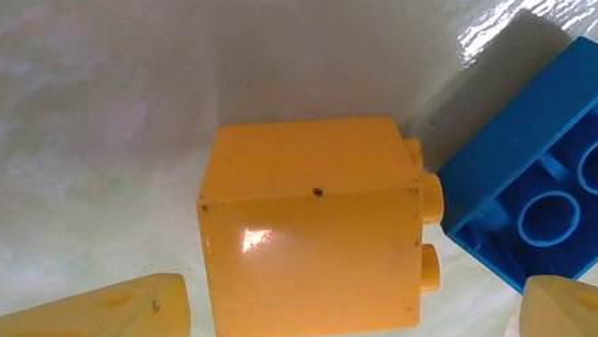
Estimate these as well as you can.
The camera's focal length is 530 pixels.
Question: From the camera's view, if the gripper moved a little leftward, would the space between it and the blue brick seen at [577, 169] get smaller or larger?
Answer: larger

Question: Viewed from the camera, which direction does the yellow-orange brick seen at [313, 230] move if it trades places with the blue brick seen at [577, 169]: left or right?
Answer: right

